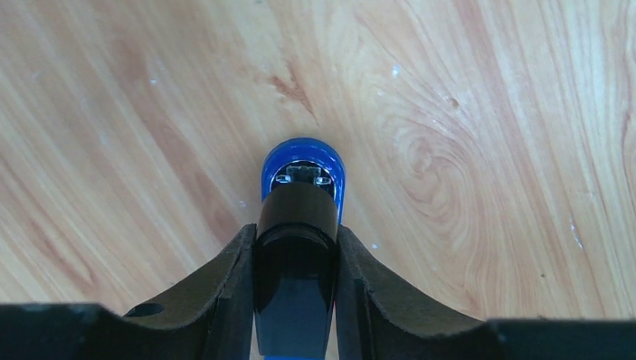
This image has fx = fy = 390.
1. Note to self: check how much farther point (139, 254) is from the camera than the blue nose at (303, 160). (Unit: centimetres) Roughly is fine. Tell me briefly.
4 cm, approximately.
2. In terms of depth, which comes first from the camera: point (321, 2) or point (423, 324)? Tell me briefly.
point (423, 324)
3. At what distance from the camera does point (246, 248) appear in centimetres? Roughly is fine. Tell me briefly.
I'd say 12 cm.
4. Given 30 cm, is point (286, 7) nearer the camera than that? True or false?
True
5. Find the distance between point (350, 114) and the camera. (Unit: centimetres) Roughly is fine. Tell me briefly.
Depth: 17 cm.
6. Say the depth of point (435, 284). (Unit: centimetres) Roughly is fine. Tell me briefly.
Roughly 19 cm.
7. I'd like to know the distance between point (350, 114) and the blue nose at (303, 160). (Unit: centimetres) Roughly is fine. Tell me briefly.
I'd say 3 cm.
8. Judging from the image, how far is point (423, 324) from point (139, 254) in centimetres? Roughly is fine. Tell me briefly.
~18 cm
